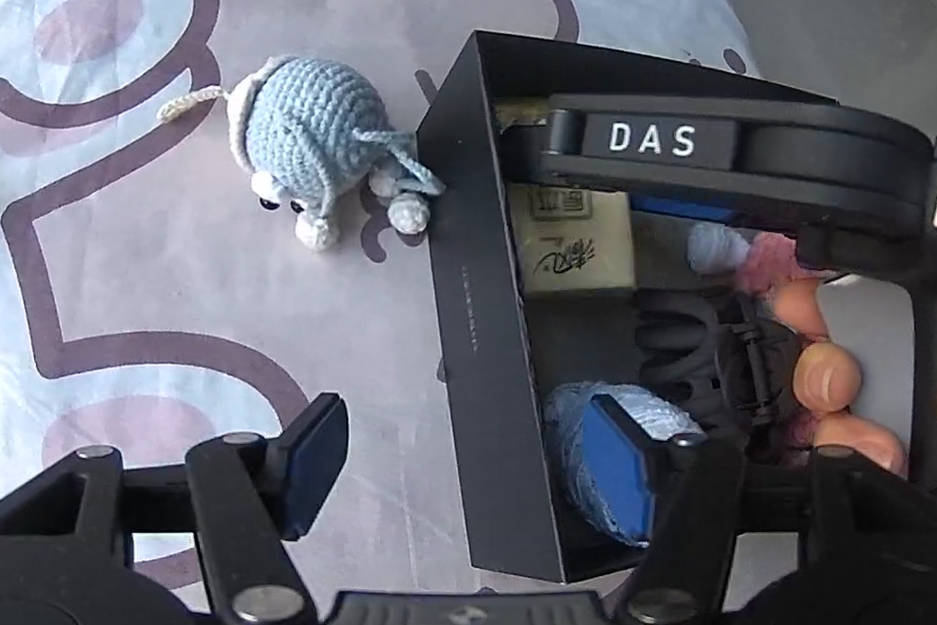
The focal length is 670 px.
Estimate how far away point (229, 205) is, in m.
0.234
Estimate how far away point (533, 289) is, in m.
0.232
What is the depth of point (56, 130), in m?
0.219
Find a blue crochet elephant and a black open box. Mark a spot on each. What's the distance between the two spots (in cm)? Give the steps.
Blue crochet elephant: pixel (324, 147), depth: about 20.7 cm
Black open box: pixel (481, 317), depth: about 20.5 cm
Offset across the image: about 7.3 cm
Depth offset = 20.7 - 20.5 = 0.2 cm
Distance = sqrt(offset across the image^2 + depth offset^2) = sqrt(7.3^2 + 0.2^2) = 7.3 cm
